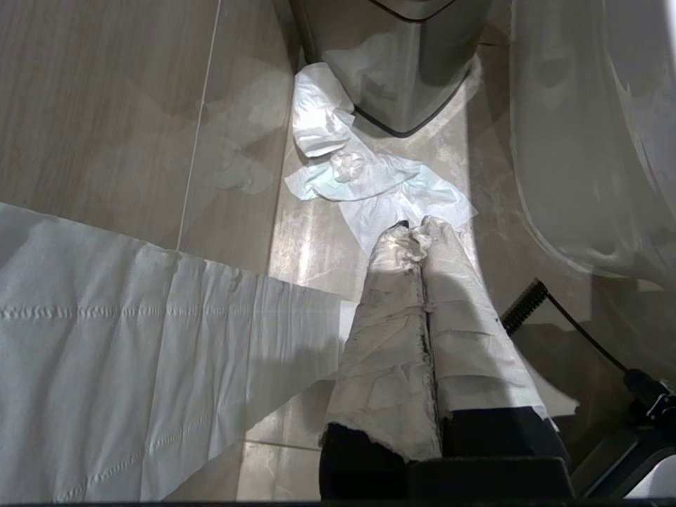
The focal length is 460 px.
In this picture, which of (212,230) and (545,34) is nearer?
(212,230)

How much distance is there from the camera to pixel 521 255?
68.2 cm

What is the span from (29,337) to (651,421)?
0.571 meters

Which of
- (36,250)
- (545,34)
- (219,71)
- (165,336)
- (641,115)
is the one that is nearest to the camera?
(36,250)

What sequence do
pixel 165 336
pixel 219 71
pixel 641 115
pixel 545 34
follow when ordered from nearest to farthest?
pixel 165 336, pixel 641 115, pixel 219 71, pixel 545 34

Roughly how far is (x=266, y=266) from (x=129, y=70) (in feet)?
1.283

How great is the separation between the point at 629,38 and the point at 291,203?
0.483 m

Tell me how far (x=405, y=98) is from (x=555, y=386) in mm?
462

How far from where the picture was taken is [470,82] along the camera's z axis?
2.368 feet

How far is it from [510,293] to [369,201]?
252 mm

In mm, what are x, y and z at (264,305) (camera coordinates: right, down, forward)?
(-51, 37, 339)

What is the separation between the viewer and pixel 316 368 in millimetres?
526

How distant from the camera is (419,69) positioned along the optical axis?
51.5 centimetres

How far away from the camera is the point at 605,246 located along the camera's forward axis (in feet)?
1.886

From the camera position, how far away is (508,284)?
67.7cm

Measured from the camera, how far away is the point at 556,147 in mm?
592

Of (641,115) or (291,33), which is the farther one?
(291,33)

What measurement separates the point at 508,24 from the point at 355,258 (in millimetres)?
461

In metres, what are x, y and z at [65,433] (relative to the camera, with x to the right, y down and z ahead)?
(-0.079, 0.053, 0.141)

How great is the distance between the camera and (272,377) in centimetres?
37.0

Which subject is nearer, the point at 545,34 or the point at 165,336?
the point at 165,336

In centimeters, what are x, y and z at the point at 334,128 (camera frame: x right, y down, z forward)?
(-0.1, -18.2, 67.5)

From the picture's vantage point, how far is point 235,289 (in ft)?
0.900
